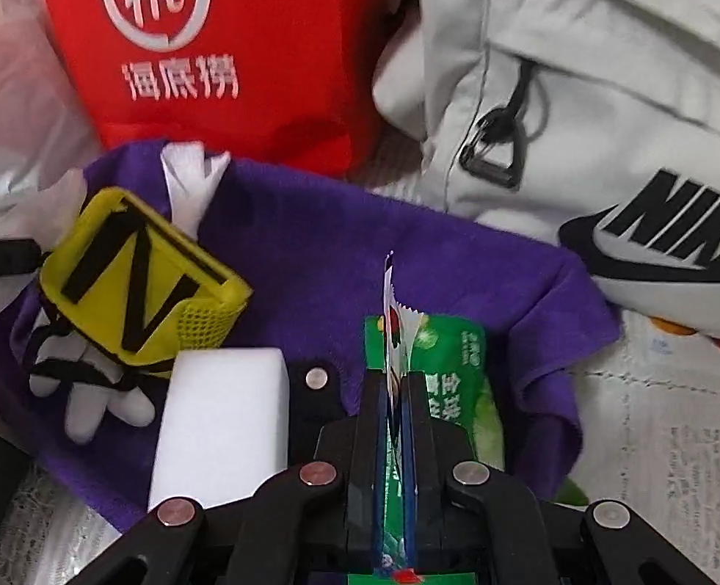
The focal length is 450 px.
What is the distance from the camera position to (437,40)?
19.8 cm

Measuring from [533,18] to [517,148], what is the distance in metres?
0.06

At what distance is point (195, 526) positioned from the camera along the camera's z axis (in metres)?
0.07

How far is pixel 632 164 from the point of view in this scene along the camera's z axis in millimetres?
169

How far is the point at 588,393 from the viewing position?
207 millimetres

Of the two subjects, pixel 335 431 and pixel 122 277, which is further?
pixel 122 277

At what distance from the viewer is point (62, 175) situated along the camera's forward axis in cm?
32.1

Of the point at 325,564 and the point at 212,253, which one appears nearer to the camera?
the point at 325,564

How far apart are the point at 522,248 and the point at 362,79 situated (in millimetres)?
143

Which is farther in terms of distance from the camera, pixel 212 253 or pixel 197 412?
pixel 212 253

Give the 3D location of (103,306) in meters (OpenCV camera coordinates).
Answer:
(-0.128, 0.008, 0.199)

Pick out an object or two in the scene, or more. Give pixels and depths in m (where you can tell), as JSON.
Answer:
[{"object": "white glove", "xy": [90, 391], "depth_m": 0.198}, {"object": "purple towel", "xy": [384, 224], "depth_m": 0.250}, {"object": "small white snack sachet", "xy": [392, 311]}, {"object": "white sponge block", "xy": [222, 423], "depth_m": 0.170}, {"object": "green packet", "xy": [458, 385], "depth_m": 0.178}, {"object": "yellow pouch", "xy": [142, 277], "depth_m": 0.210}]

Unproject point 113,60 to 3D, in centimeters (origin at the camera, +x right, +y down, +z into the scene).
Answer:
(-17.5, -15.6, 24.9)

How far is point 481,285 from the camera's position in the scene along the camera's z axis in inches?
9.00

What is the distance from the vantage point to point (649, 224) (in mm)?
180

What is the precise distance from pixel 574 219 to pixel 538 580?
0.19m

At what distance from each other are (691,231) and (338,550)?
20.6cm

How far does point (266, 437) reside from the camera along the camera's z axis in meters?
0.17
